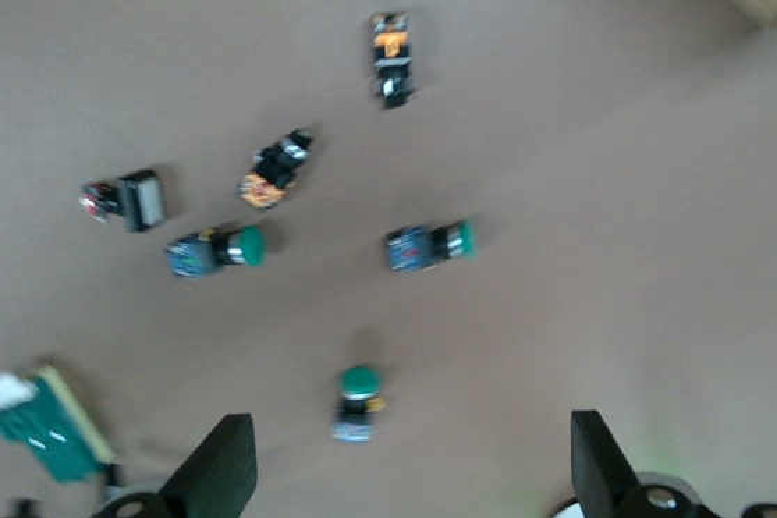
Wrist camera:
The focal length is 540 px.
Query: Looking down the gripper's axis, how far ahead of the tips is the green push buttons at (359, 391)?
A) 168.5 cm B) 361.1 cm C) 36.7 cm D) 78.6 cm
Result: C) 36.7 cm
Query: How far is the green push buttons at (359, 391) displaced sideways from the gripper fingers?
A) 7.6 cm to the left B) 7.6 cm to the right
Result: A) 7.6 cm to the left
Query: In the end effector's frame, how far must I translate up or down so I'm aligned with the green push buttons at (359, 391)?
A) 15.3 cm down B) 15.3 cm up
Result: A) 15.3 cm down
